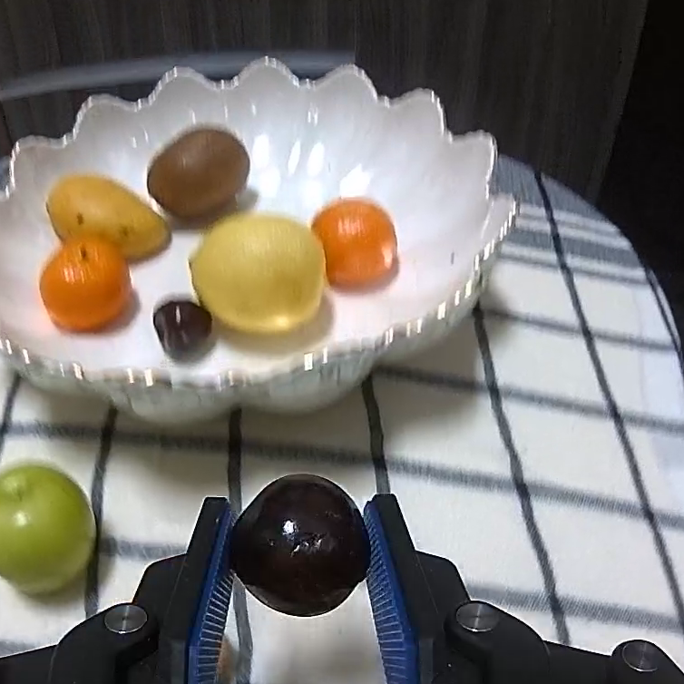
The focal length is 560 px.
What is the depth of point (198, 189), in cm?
30.9
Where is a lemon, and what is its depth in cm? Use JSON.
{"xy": [259, 270], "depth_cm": 24.0}
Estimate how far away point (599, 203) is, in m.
0.783
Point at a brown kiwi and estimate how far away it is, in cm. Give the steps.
Pixel: (198, 172)
Edge pixels: (163, 210), (240, 140)
Size in pixels = sqrt((240 - 163)**2 + (210 - 140)**2) = 104 px
Real size ~ 6.1 cm
Distance = focal length * real size / size in pixels = 560 * 6.1 / 104 = 32.8 cm
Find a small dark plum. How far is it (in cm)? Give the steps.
Pixel: (183, 327)
Edge pixels: (182, 298), (182, 362)
Size in pixels = 362 - 298 = 64 px
Real size ~ 3.0 cm
Distance = focal length * real size / size in pixels = 560 * 3.0 / 64 = 26.2 cm
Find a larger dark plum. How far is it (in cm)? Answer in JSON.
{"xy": [301, 545], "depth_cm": 10.4}
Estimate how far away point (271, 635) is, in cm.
18.7
